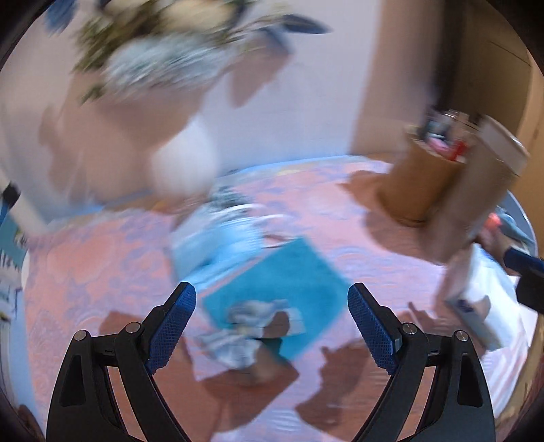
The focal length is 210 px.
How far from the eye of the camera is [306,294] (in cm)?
19.2

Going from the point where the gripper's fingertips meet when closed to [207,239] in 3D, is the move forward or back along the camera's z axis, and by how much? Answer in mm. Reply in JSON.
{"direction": "forward", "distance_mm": 52}

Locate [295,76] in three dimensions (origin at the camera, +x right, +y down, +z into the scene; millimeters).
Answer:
(38, -214, 240)

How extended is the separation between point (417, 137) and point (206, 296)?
0.296 metres

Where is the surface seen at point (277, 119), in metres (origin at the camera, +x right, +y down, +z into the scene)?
(0.013, -0.164, 0.288)

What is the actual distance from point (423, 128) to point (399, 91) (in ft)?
0.644

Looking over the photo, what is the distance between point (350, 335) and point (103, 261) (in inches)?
11.51

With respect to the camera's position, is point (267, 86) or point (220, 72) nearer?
point (220, 72)

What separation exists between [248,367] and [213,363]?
3.5 cm

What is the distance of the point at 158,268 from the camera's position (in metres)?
0.205

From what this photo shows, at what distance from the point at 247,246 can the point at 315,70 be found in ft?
0.868

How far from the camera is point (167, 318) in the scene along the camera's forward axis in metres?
0.076

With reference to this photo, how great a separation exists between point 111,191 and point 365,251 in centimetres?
39.4

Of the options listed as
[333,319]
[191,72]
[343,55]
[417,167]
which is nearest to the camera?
[191,72]

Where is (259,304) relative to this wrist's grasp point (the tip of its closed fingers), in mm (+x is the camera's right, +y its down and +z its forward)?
(-8, 32, 42)

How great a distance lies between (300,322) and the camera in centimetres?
16.7

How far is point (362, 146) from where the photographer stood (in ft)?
1.233

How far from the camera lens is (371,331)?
0.250 ft

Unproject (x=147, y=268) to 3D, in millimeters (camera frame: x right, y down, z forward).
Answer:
(-136, 46, 204)

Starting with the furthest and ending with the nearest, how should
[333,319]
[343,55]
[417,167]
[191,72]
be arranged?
[343,55]
[417,167]
[333,319]
[191,72]

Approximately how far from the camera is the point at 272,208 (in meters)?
0.263

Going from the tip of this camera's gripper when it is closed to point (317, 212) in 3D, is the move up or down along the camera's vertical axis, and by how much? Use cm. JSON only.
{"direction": "up", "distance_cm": 5.3}

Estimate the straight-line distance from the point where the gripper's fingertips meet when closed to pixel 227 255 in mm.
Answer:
64

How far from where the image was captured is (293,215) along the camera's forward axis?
0.258 metres

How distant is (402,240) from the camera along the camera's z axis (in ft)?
0.781

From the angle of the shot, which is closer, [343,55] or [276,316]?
[276,316]

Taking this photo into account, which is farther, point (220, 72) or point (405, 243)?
point (405, 243)
